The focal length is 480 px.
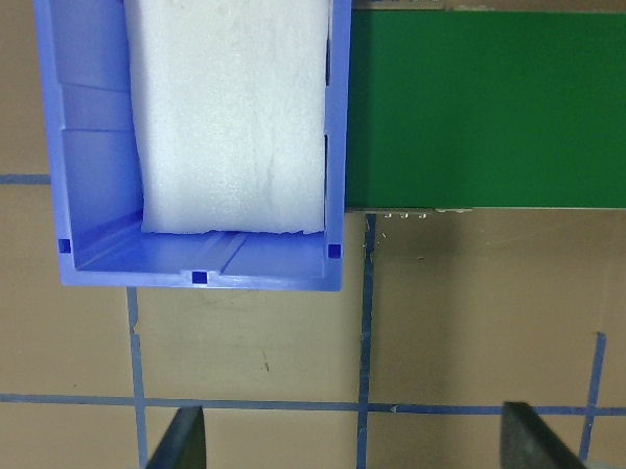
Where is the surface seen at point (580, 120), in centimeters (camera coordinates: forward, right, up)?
(38.3, 21.0, 9.0)

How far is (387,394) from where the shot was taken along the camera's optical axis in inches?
20.08

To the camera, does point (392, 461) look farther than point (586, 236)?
Yes

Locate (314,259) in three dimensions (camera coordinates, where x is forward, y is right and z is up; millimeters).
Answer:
(383, 1, -20)

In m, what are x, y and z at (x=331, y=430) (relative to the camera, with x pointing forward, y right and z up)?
(0.520, 0.020, -0.212)

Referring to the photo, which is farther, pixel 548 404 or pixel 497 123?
pixel 548 404

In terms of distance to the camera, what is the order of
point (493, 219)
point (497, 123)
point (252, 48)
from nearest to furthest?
1. point (497, 123)
2. point (252, 48)
3. point (493, 219)

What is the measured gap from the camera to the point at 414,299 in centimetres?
48.8

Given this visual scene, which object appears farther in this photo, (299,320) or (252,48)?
(299,320)

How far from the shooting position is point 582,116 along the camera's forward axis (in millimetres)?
383

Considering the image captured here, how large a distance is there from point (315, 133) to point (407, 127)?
8.2cm

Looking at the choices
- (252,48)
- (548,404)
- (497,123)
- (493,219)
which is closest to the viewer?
(497,123)

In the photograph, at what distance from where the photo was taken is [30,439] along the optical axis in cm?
53.1

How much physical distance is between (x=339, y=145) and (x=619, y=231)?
1.054ft

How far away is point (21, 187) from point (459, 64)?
1.369ft

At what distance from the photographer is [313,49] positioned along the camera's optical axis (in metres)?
0.41

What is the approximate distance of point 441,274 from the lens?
0.48 m

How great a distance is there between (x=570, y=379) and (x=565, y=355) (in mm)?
28

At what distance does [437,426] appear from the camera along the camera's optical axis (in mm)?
517

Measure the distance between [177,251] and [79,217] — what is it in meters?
0.08

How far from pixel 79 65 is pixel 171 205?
138 mm

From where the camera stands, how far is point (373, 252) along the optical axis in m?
0.48

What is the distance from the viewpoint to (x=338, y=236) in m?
0.34
